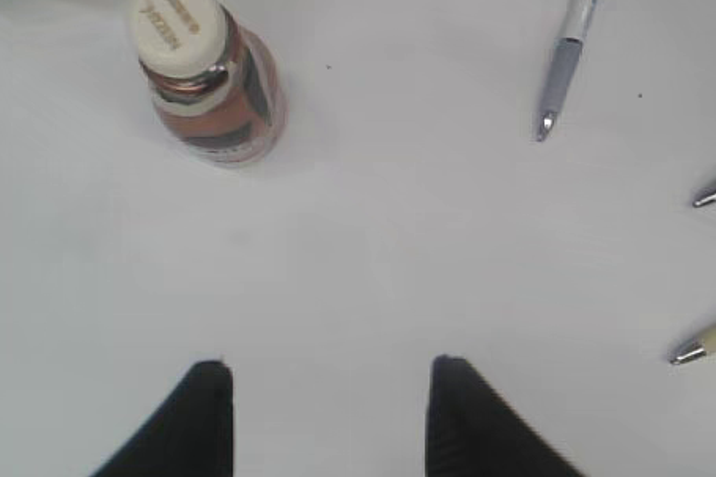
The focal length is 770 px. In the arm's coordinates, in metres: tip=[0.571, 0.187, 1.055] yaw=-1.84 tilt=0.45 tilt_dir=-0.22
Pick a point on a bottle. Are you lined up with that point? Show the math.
Bottle: at (208, 68)
Spot straight below the gripper: (334, 313)
Error right in the image ≈ -0.044 m
Error up in the image ≈ 0.093 m
Image right, in the arm's axes = (cos(yaw), sin(yaw)) = (cos(-1.84), sin(-1.84)) = (-0.266, -0.964)
Image up, in the arm's axes = (-sin(yaw), cos(yaw)) = (0.964, -0.266)
Move = error right * image right + error up * image up = -0.044 * (-0.266, -0.964) + 0.093 * (0.964, -0.266) = (0.101, 0.018) m
Goal = tip + move = (0.571, 0.187) + (0.101, 0.018) = (0.672, 0.205) m
Length of the move = sqrt(0.101^2 + 0.018^2) = 0.103 m
Lined up (within 0.02 m)? 0.103 >= 0.02, so no
